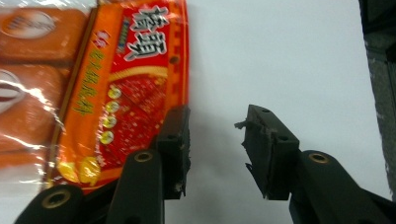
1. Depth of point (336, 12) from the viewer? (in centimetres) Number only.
24.6
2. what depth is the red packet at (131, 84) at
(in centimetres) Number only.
15.6
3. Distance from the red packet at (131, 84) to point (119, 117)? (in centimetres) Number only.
2.8
